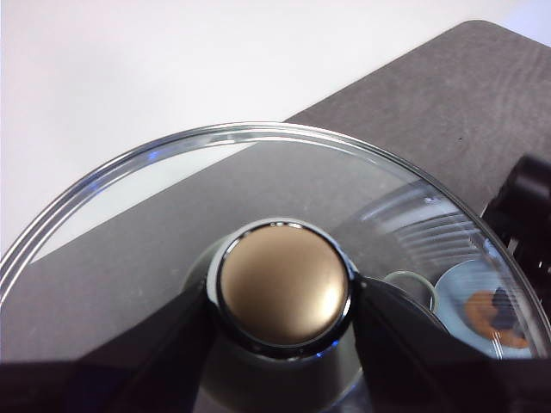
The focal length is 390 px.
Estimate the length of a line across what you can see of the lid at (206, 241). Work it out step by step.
Real span ~ 21.9 cm
Edge pixels: (15, 243), (496, 239)
Apparent span = sqrt((496 - 15)**2 + (243 - 239)**2) = 481 px
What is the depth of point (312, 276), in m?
0.108
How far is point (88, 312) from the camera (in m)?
0.669
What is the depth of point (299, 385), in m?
0.117
